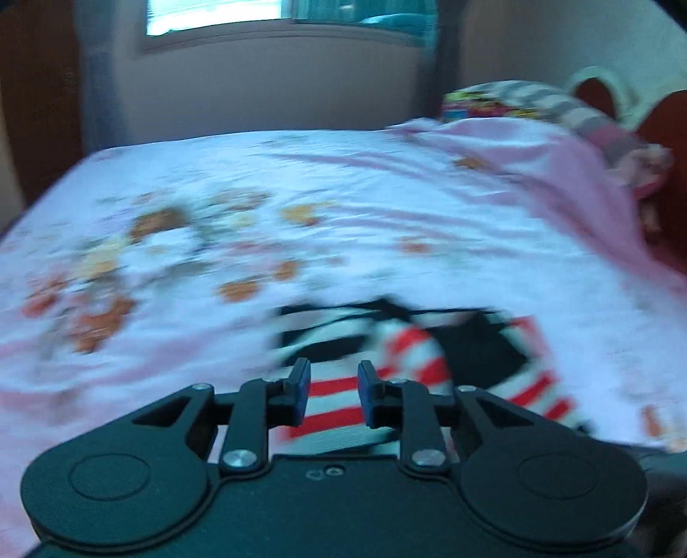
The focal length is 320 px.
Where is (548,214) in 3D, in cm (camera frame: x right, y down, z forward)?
(47.9, -17.1, 58.7)

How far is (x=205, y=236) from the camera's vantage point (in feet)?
1.57

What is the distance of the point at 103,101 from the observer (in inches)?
44.50

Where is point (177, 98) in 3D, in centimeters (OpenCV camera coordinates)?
(-84.2, -103.5, 134.3)

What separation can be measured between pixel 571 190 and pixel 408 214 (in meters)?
0.42

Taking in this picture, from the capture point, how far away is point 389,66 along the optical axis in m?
1.41

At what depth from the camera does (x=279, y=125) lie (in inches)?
60.66

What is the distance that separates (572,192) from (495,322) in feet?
1.60

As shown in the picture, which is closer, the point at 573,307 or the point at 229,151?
the point at 573,307

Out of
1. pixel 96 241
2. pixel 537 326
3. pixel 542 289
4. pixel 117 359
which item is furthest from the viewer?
pixel 96 241

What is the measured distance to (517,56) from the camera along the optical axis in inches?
47.57

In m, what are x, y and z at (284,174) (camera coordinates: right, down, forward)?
(-0.110, -0.254, 0.666)

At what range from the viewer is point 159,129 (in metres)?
1.42

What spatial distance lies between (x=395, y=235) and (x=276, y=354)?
283 mm

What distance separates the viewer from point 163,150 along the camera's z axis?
0.85 metres

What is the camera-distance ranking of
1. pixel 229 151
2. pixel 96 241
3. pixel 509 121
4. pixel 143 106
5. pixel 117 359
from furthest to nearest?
pixel 143 106 > pixel 229 151 > pixel 509 121 > pixel 96 241 > pixel 117 359

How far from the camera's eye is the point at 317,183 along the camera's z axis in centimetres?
63.4

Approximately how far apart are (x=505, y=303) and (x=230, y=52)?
5.603 feet

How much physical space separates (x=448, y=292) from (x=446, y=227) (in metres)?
0.17

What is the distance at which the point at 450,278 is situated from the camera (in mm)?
428

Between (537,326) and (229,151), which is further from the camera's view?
(229,151)

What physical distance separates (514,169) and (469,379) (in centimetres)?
59.2
